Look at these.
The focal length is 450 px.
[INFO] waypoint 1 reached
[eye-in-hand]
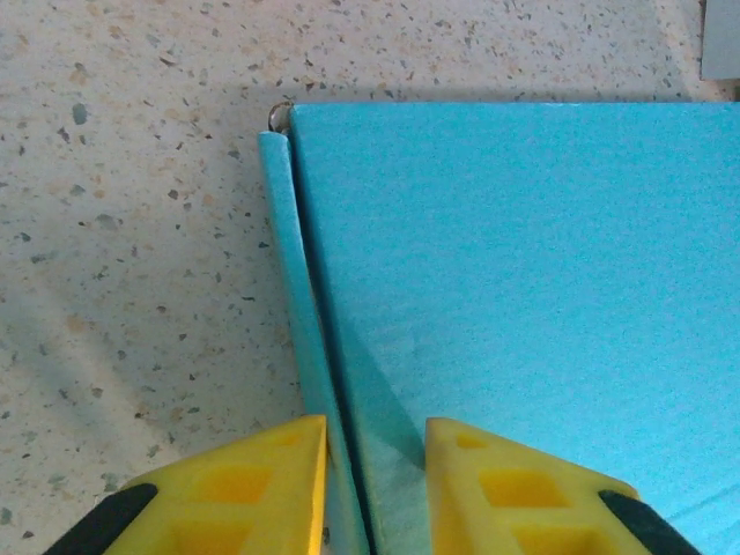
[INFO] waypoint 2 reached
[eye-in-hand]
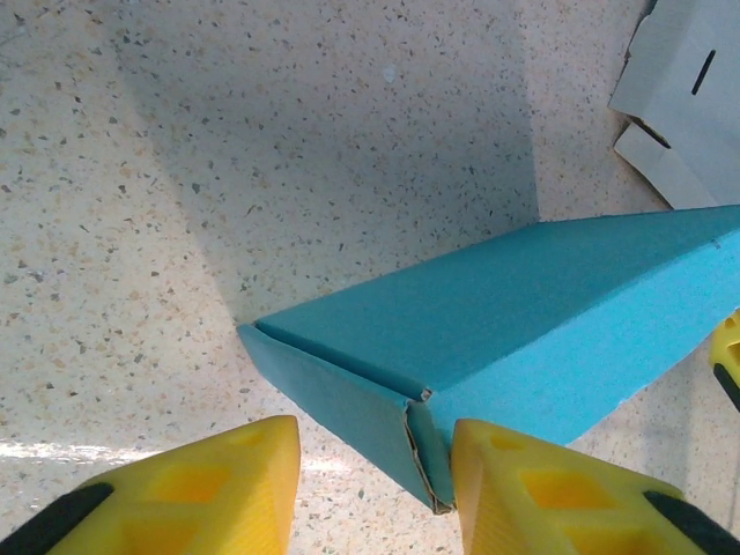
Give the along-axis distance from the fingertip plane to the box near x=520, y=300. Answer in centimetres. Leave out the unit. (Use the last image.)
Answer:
5.3
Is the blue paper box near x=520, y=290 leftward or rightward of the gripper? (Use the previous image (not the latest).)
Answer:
right
